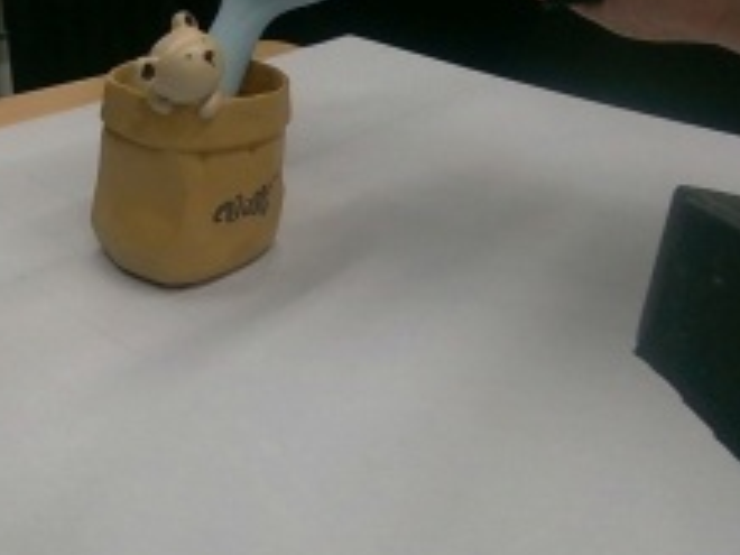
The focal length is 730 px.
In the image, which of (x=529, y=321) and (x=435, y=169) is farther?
(x=435, y=169)

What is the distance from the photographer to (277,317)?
288mm

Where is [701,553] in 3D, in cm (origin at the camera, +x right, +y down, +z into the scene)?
(9.1, 7.7, 22.3)

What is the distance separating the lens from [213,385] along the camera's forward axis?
0.809ft

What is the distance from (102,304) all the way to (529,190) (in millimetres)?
260

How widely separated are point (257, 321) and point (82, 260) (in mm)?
85

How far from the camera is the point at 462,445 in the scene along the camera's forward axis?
0.244 meters

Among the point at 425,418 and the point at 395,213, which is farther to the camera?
the point at 395,213

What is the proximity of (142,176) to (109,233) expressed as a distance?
3.4 cm

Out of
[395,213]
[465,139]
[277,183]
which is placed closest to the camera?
[277,183]

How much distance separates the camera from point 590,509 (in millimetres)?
229

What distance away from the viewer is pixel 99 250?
311 millimetres

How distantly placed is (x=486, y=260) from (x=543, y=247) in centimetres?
3.7

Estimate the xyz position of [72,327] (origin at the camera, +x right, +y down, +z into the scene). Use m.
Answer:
(-0.111, 0.019, 0.261)

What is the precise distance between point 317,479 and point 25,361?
0.110 metres

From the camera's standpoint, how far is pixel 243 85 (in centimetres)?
31.9

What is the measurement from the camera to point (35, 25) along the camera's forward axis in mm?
2005

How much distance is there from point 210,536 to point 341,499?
40 mm

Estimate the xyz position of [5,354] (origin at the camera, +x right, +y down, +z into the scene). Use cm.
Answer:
(-12.8, 2.8, 24.1)

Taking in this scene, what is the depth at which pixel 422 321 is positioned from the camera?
302 millimetres

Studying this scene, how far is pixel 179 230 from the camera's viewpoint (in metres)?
0.279

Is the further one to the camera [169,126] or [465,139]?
[465,139]

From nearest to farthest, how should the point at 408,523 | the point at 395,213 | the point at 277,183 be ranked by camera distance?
the point at 408,523
the point at 277,183
the point at 395,213
